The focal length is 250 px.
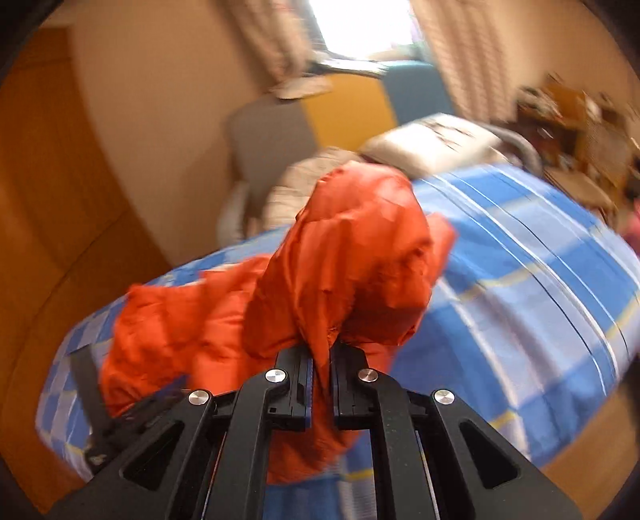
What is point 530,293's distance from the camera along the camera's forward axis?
22.4 centimetres

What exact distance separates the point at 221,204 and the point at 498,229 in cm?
145.6

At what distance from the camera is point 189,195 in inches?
53.38

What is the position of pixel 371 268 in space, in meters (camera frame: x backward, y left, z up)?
(-0.096, -0.020, 0.000)

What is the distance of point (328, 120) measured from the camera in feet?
3.09

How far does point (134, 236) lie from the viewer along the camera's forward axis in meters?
1.29

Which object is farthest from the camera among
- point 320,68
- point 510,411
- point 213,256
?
point 320,68

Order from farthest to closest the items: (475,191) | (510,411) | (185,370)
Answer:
1. (475,191)
2. (185,370)
3. (510,411)

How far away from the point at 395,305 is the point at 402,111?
1.17 meters

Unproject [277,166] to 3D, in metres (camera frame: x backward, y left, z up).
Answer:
(-1.011, 0.188, 0.446)

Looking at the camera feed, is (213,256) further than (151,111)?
No

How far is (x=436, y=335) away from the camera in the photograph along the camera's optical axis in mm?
239

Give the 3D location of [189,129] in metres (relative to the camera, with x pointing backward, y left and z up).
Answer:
(-1.116, 0.755, 0.804)

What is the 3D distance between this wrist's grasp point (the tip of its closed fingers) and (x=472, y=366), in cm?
17.5

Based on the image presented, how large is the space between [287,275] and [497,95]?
167.0 centimetres

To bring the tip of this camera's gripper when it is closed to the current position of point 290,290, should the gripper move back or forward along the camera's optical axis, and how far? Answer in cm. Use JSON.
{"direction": "back", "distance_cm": 2.3}

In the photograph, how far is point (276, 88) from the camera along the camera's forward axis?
2.946 feet

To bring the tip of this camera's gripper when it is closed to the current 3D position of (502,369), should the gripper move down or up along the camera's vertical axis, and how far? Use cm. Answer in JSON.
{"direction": "down", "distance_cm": 6.3}

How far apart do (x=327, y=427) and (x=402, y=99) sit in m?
1.24

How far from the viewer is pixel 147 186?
1272mm

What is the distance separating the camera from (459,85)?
2.916 feet

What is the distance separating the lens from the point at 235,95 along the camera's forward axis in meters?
1.04

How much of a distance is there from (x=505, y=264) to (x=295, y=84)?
109.4 cm

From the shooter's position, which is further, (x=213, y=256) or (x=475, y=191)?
(x=213, y=256)

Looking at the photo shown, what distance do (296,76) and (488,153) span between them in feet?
2.93

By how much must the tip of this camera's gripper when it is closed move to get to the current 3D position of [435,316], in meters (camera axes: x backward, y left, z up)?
(-0.129, -0.130, -0.018)

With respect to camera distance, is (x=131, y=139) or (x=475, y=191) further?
(x=131, y=139)
